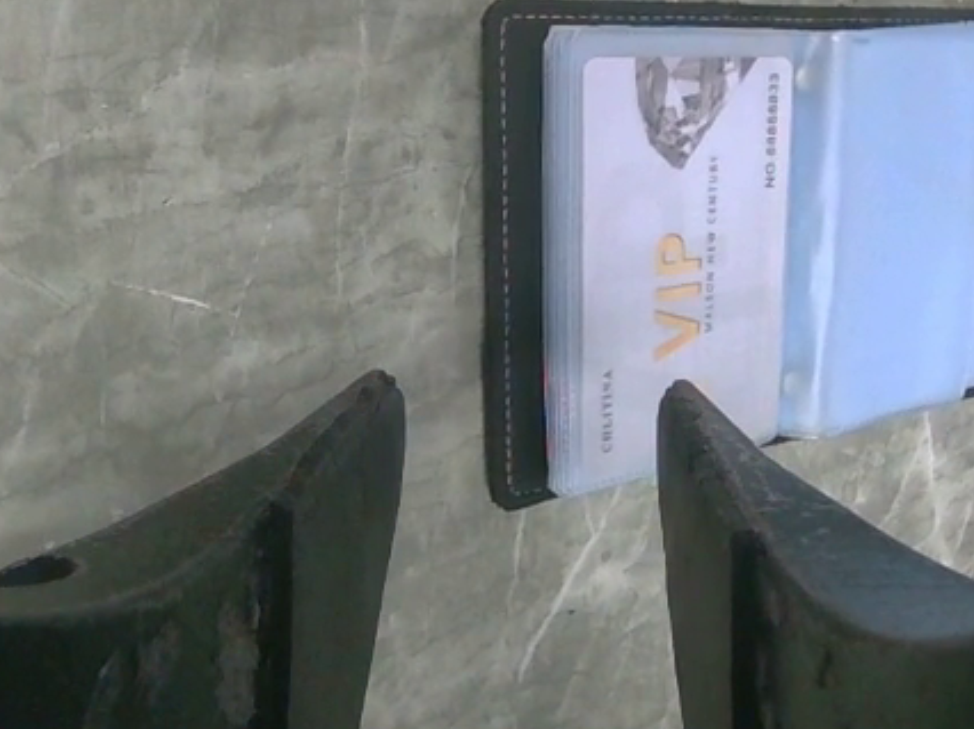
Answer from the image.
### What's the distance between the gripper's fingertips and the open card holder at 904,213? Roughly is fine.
Around 5in.

